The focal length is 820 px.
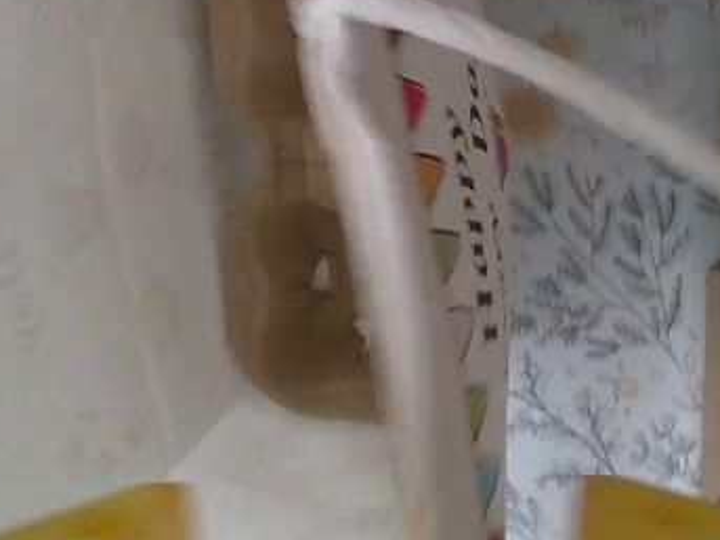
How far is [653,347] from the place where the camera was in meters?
0.392

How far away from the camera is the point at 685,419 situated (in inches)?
15.35

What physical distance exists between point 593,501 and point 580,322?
318mm

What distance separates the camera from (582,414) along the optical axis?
0.398 metres

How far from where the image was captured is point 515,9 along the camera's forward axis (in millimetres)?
397

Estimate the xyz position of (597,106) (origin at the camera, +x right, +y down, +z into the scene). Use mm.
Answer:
(115, -80, 392)

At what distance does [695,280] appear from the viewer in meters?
0.388

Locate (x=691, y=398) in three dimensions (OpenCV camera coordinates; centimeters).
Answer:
(15.7, 6.0, 38.9)

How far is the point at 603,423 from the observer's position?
1.300ft

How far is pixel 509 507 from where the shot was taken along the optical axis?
405mm

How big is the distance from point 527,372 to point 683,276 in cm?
8.7

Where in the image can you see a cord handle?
[538, 80]

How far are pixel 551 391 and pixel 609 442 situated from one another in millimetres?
36

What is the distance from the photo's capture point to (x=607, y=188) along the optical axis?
393 millimetres

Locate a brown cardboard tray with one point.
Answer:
(286, 230)
